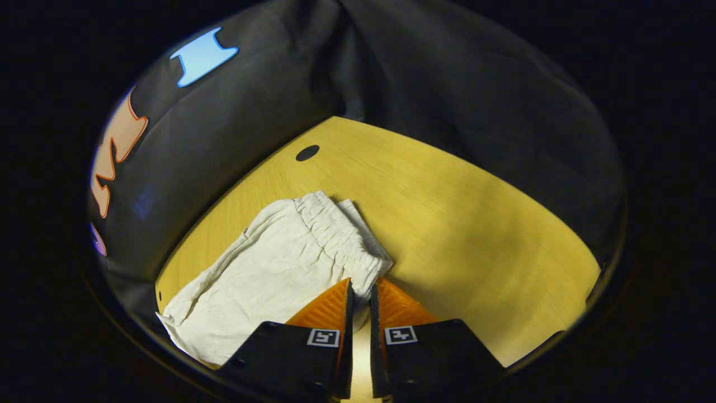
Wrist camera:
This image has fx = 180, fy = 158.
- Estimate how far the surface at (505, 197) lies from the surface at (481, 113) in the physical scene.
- roughly 40.9 centimeters
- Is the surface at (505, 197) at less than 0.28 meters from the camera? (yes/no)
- Yes.
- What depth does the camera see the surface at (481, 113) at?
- Maybe 36.4 centimeters.
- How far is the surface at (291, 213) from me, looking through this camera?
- The surface at (291, 213) sits about 21.9 centimeters away.
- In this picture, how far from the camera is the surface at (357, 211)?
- It's 19.7 centimeters away.
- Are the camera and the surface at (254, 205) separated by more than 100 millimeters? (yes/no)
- Yes.
